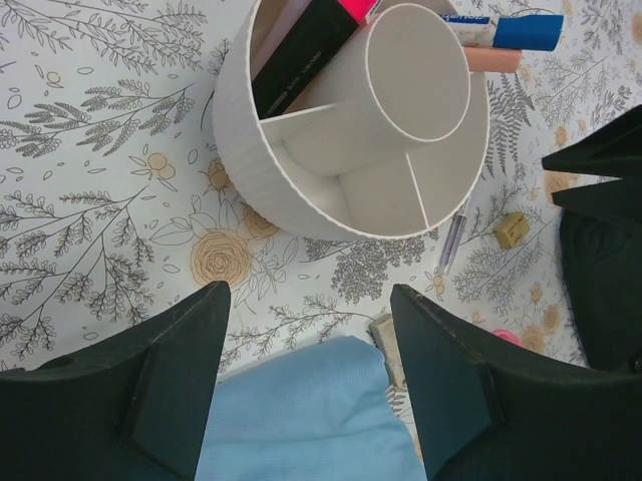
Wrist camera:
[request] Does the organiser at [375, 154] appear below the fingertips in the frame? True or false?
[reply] false
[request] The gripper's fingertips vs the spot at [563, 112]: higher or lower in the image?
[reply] lower
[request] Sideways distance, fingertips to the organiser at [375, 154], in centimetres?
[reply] right: 3.3 cm
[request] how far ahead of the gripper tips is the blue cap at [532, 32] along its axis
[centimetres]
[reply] 13.3 cm
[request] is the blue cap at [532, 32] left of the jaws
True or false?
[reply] false
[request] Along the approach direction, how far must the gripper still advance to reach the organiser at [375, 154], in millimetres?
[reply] 82 mm
